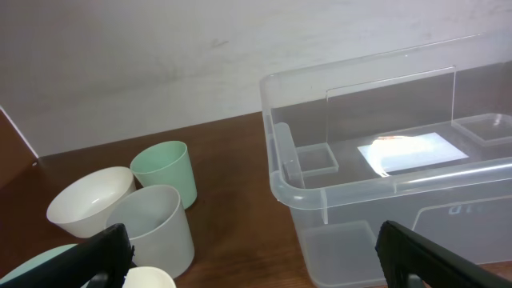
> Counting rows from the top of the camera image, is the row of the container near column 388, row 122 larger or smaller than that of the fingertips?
smaller
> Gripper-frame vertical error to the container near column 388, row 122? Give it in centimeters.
8.1 down
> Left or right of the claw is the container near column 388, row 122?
right
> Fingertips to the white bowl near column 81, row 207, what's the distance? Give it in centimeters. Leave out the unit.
41.0
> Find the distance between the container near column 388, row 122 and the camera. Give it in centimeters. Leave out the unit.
42.0
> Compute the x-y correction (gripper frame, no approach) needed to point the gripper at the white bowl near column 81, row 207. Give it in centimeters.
27.1 to the left, then 19.0 down
